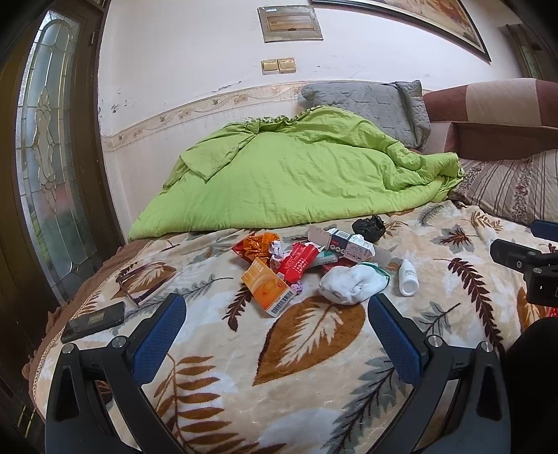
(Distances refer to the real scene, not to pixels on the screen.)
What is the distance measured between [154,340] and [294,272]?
25.6 centimetres

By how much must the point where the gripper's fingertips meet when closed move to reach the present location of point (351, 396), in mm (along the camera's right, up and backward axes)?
(68, -117, -16)

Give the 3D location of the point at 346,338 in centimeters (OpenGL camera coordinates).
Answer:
(7.9, -12.2, -21.7)

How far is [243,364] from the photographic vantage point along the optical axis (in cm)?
20.1

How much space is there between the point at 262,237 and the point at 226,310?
0.467ft

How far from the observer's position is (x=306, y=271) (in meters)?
0.38

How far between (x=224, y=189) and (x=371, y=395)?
0.65 meters

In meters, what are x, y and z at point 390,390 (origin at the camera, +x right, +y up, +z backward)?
(0.107, -0.149, -0.141)

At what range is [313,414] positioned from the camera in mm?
138

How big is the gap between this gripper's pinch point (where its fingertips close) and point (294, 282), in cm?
18.8

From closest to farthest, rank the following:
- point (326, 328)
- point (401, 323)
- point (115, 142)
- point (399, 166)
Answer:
point (401, 323) < point (326, 328) < point (399, 166) < point (115, 142)

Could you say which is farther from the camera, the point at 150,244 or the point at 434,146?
the point at 434,146

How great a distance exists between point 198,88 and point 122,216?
80.7 centimetres

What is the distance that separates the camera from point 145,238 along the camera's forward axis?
2.128ft

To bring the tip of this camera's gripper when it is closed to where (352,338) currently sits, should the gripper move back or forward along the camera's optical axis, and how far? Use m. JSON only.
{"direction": "forward", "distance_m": 0.085}

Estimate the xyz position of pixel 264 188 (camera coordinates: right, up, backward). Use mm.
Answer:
(-41, 136, -659)

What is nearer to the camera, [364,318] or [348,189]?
[364,318]

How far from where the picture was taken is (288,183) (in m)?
0.68

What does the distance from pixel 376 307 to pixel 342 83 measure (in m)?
1.07

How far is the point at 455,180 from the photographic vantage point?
1.909ft

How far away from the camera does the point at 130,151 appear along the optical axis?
916 millimetres

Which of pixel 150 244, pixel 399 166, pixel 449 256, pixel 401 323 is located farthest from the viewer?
pixel 399 166

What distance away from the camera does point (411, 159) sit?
665 mm

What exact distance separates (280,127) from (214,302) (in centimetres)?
83.8

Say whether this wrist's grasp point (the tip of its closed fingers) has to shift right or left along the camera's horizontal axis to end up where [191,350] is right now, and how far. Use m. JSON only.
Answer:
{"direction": "left", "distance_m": 0.106}

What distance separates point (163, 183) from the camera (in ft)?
3.26
